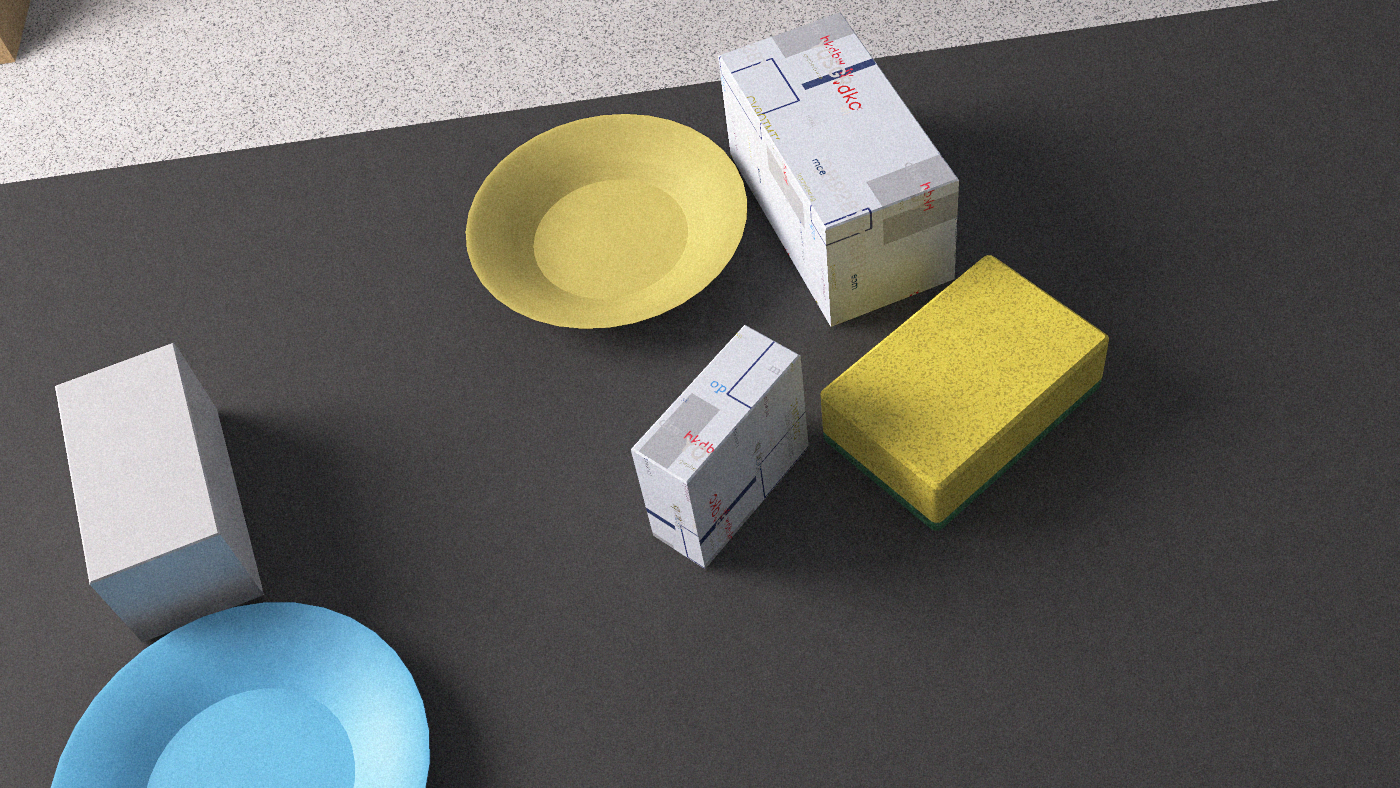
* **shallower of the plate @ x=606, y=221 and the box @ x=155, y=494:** box
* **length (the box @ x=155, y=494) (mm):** 127
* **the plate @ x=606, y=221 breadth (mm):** 146
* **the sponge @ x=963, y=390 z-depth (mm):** 683
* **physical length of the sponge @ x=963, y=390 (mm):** 120
